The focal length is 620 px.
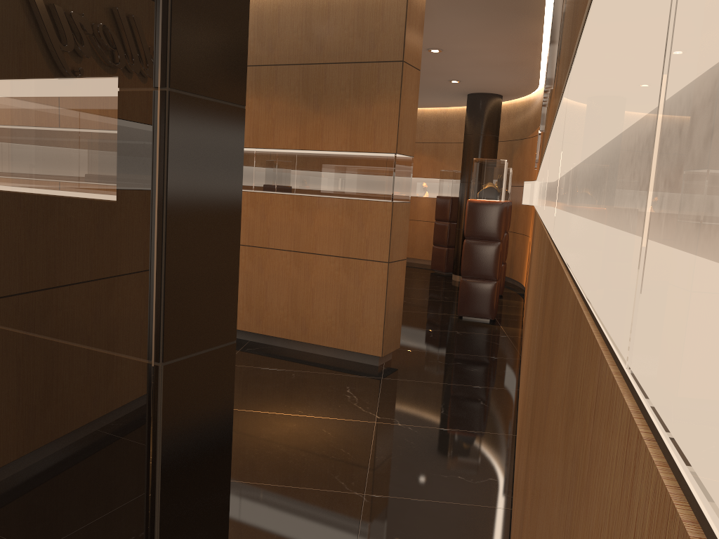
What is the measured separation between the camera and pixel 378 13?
5.15 meters

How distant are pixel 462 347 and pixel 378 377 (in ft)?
4.96

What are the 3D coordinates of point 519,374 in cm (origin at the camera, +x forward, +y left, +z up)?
(553, -142, -93)

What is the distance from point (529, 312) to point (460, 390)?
1413 millimetres

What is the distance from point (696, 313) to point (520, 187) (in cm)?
1127

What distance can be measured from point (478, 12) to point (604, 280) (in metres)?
6.17

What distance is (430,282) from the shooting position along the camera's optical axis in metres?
10.9

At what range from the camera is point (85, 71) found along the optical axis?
160 centimetres

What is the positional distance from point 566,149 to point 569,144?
0.39 feet

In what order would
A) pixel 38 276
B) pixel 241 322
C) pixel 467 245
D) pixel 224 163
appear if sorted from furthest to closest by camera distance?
1. pixel 467 245
2. pixel 241 322
3. pixel 224 163
4. pixel 38 276

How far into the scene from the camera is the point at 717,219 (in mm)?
212

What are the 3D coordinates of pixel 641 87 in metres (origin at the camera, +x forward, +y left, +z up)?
(0.40, -0.18, 0.12)

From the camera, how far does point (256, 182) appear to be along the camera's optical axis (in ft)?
19.1

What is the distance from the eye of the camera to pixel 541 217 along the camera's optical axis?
3256 millimetres

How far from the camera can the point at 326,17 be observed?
5362 millimetres

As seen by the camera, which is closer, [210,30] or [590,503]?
[590,503]

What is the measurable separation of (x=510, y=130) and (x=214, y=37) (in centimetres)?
1015

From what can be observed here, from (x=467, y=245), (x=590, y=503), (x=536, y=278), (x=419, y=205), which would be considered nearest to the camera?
(x=590, y=503)

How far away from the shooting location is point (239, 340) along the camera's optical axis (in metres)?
6.09

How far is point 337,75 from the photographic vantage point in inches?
211

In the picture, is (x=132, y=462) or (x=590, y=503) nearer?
(x=590, y=503)

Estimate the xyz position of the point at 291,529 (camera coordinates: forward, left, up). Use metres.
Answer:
(2.81, 0.31, -1.17)

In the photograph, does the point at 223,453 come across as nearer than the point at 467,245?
Yes
